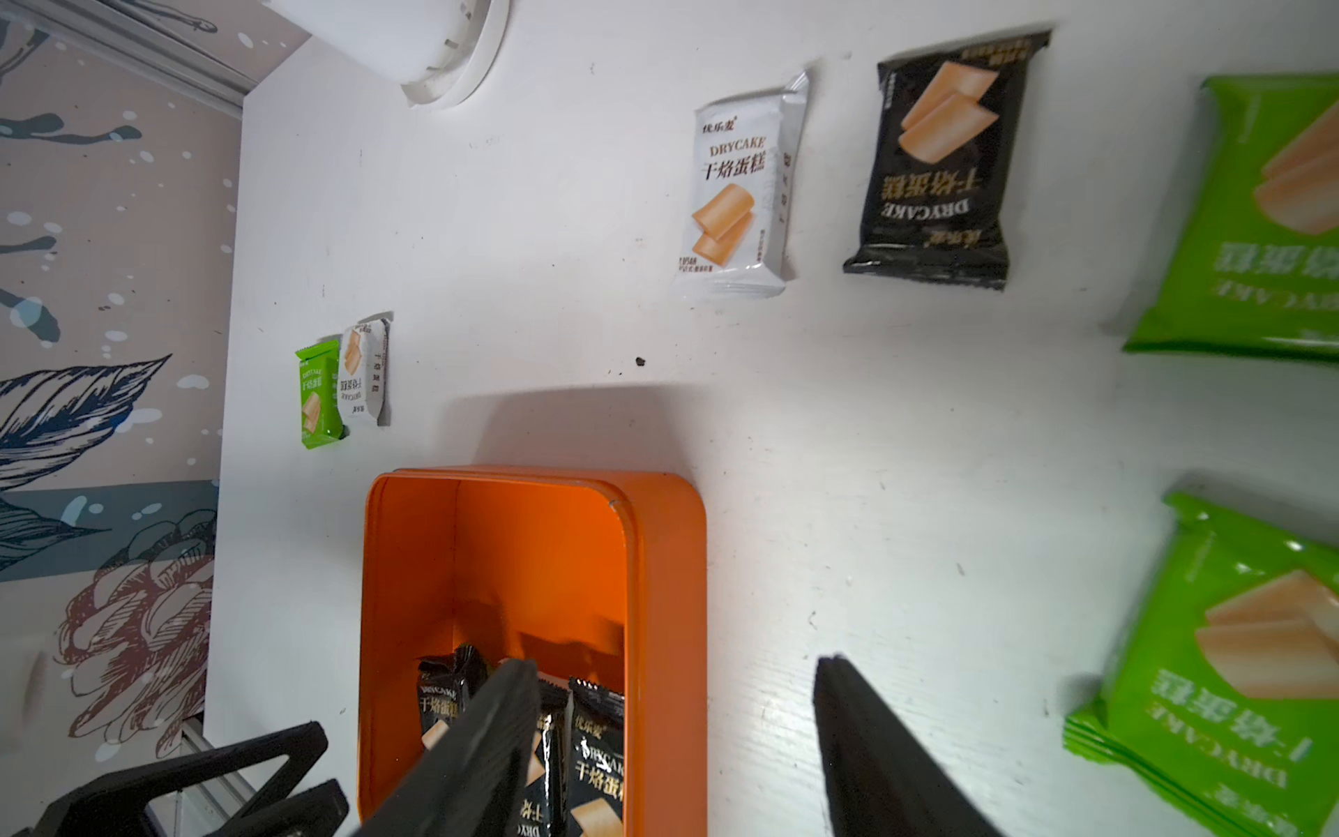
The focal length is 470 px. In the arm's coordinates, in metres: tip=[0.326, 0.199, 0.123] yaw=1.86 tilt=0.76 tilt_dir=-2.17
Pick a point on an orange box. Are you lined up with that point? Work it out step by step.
Orange box: at (541, 565)
Spot straight below the gripper: (815, 574)
Offset right in the image ≈ -0.153 m
Offset up in the image ≈ -0.013 m
Image right, in the arm's axes = (cos(yaw), sin(yaw)) = (cos(1.86), sin(1.86)) = (-0.285, 0.958)
Image up, in the arm's axes = (-sin(yaw), cos(yaw)) = (-0.958, -0.285)
Move = offset right × image right + offset up × image up = -0.153 × (-0.285, 0.958) + (-0.013) × (-0.958, -0.285) = (0.056, -0.143) m
Target = tip + move = (0.326, 0.199) + (0.056, -0.143) = (0.382, 0.056) m
Distance to move = √(0.056² + (-0.143)²) = 0.154 m
Lined up (within 0.02 m)? 0.154 ≥ 0.02, so no
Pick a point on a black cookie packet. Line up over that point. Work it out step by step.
Black cookie packet: at (453, 675)
Spot straight below the gripper: (815, 574)
Offset right in the image ≈ -0.185 m
Offset up in the image ≈ -0.066 m
Image right, in the arm's axes = (cos(yaw), sin(yaw)) = (cos(1.86), sin(1.86)) = (-0.285, 0.958)
Image up, in the arm's axes = (-sin(yaw), cos(yaw)) = (-0.958, -0.285)
Move = offset right × image right + offset up × image up = -0.185 × (-0.285, 0.958) + (-0.066) × (-0.958, -0.285) = (0.116, -0.158) m
Target = tip + move = (0.326, 0.199) + (0.116, -0.158) = (0.442, 0.041) m
Distance to move = √(0.116² + (-0.158)²) = 0.196 m
Lined up to begin with (within 0.02 m)? 0.196 ≥ 0.02, so no
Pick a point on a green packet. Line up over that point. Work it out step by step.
Green packet: at (1215, 707)
Spot straight below the gripper: (815, 574)
Offset right in the image ≈ 0.108 m
Offset up in the image ≈ -0.016 m
Image right, in the arm's axes = (cos(yaw), sin(yaw)) = (cos(1.86), sin(1.86)) = (-0.285, 0.958)
Image up, in the arm's axes = (-sin(yaw), cos(yaw)) = (-0.958, -0.285)
Move = offset right × image right + offset up × image up = 0.108 × (-0.285, 0.958) + (-0.016) × (-0.958, -0.285) = (-0.015, 0.108) m
Target = tip + move = (0.326, 0.199) + (-0.015, 0.108) = (0.311, 0.307) m
Distance to move = √((-0.015)² + 0.108²) = 0.109 m
Lined up to begin with (within 0.02 m)? 0.109 ≥ 0.02, so no
